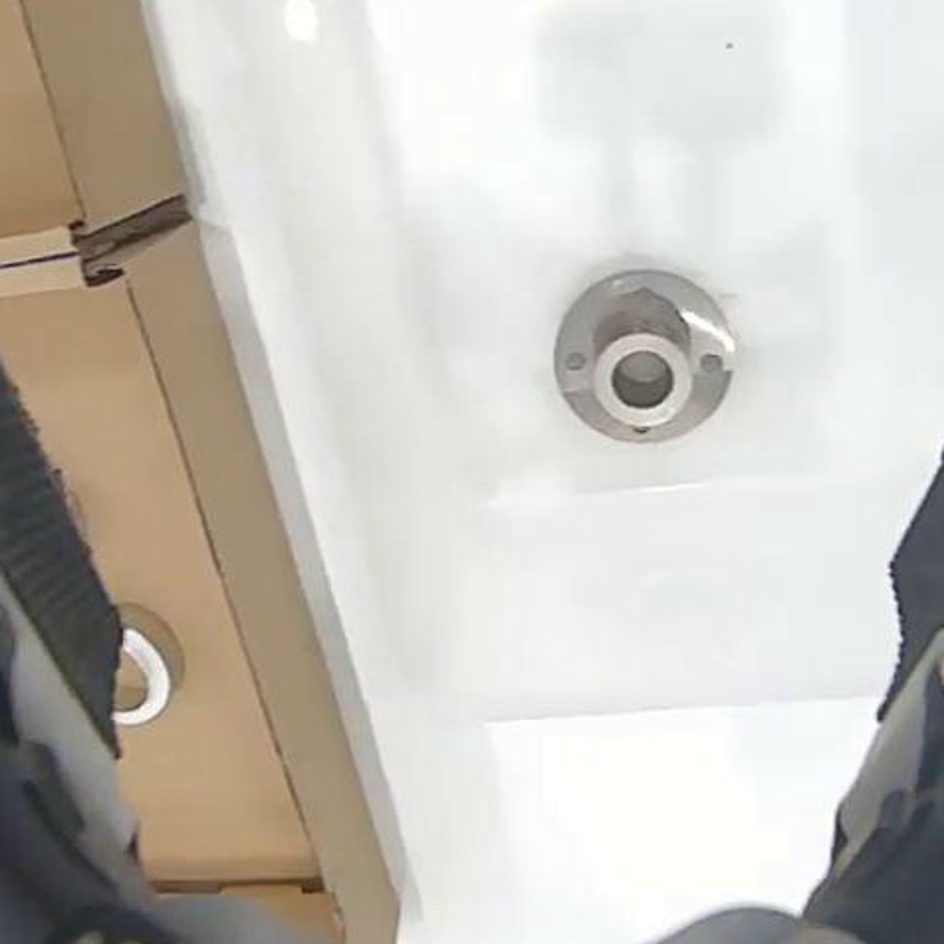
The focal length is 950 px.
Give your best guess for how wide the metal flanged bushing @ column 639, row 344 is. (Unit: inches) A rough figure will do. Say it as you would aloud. two inches
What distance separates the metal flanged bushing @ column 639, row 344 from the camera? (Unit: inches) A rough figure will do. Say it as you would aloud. eleven inches
